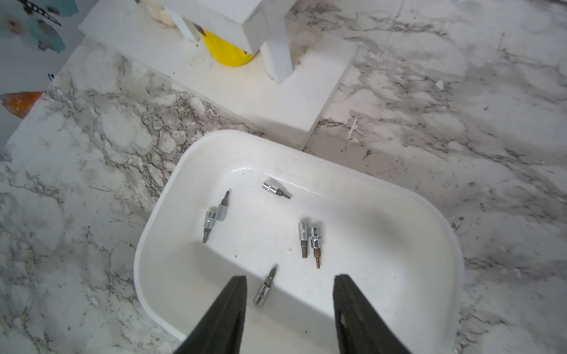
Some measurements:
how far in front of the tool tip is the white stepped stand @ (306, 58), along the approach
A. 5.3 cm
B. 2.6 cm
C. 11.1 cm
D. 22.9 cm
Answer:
D. 22.9 cm
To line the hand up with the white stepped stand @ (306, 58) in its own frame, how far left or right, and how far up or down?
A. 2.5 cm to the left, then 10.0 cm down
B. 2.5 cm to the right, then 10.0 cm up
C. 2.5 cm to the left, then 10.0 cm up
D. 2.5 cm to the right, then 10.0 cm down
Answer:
B. 2.5 cm to the right, then 10.0 cm up
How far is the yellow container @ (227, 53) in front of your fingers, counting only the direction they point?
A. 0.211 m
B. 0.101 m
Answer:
A. 0.211 m
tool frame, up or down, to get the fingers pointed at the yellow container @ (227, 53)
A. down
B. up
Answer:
B. up
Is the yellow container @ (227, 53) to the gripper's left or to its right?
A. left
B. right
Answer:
A. left
